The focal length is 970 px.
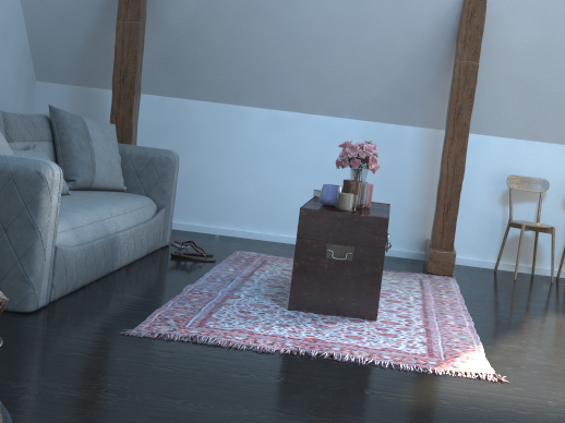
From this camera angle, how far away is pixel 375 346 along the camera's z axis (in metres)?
4.05

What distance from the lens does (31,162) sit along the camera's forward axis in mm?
3969

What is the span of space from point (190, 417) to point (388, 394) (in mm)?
778

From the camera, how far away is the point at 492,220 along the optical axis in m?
6.88

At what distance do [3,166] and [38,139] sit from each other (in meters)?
1.63

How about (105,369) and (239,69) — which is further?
(239,69)

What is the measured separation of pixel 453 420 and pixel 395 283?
8.60ft

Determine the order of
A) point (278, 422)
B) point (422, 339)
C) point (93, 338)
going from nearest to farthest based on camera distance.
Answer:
point (278, 422), point (93, 338), point (422, 339)

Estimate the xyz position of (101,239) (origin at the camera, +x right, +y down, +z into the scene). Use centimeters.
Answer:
(-88, 13, 486)

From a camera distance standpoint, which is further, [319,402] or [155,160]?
[155,160]

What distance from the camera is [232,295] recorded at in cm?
479

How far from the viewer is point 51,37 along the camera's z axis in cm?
687

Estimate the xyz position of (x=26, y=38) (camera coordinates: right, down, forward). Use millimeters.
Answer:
(-1785, -1215, 6897)

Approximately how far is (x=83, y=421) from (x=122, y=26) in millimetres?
4037

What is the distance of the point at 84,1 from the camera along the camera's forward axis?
6.61 metres

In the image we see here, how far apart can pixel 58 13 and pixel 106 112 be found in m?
0.81

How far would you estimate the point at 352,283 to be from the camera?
15.0 ft

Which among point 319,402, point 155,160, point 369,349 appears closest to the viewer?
point 319,402

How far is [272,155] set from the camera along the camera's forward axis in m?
7.03

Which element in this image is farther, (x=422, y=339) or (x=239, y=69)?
(x=239, y=69)

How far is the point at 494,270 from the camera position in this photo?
678cm

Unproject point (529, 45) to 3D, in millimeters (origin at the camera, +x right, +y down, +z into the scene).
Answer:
(1631, -1097, 6232)

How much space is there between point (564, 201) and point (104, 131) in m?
3.24
